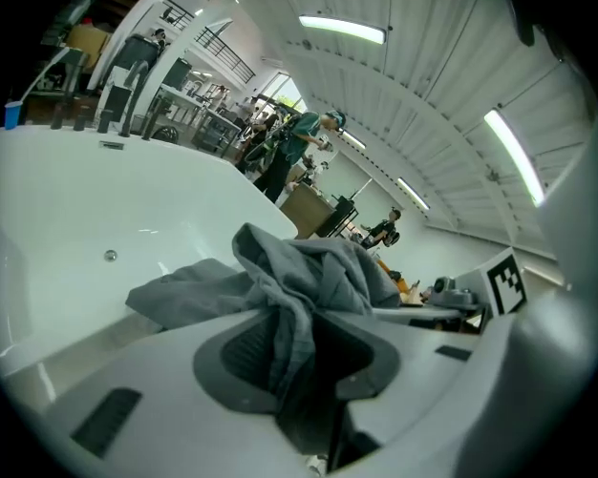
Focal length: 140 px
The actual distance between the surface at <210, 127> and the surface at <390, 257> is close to 615 cm.
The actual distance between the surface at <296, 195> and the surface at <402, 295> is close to 227 cm.
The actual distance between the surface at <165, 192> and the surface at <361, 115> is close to 392 cm.
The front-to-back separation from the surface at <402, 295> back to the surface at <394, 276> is 136 cm.
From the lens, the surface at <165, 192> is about 54 cm away.
